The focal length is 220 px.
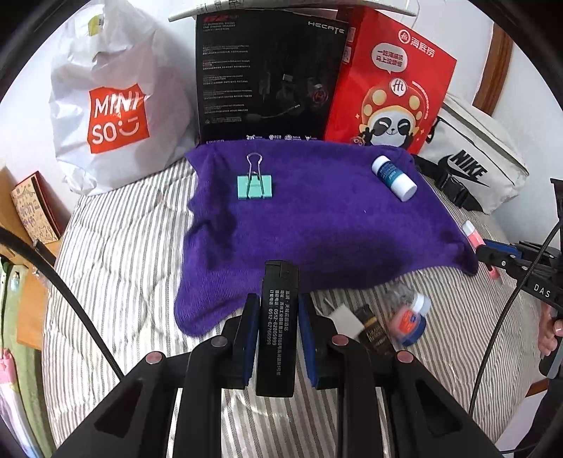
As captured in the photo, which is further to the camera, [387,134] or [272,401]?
[387,134]

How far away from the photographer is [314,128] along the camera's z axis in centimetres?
32.3

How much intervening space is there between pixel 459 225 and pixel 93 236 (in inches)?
23.24

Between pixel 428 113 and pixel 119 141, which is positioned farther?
pixel 428 113

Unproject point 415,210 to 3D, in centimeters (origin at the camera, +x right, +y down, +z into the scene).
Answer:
(21.8, -5.4, 28.9)

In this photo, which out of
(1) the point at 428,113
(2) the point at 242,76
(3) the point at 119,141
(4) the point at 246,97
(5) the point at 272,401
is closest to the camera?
(5) the point at 272,401

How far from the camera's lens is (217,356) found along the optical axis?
0.067 metres

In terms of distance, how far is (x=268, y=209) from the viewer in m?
0.250

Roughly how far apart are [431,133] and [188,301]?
52.3 centimetres

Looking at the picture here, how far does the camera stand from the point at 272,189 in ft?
0.889

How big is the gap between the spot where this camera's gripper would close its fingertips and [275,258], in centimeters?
8.7

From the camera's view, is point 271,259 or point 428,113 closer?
point 271,259

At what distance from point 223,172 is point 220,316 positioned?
176mm

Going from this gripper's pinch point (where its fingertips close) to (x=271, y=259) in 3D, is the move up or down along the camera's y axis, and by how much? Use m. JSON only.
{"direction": "up", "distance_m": 0.020}

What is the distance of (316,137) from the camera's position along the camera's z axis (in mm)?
339

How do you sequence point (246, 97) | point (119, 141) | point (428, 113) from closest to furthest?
point (119, 141) → point (246, 97) → point (428, 113)

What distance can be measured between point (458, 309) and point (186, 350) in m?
0.318

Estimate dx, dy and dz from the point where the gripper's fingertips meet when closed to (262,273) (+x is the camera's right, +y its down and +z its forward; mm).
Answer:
(-12, -12, 37)

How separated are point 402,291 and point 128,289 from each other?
29.4cm

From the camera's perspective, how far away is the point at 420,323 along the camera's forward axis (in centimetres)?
16.9

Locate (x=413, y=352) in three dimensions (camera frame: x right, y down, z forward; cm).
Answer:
(14.0, 11.1, 17.0)

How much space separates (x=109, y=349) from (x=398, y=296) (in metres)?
0.303

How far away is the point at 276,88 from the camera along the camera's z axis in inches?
10.01

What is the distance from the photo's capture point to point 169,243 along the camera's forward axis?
217 millimetres

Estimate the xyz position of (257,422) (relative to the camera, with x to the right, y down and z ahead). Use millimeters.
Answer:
(-16, 143, 129)

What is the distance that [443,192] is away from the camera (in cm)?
34.6

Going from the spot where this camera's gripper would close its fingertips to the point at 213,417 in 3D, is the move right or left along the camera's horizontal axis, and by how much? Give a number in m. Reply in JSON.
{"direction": "left", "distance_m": 0.017}
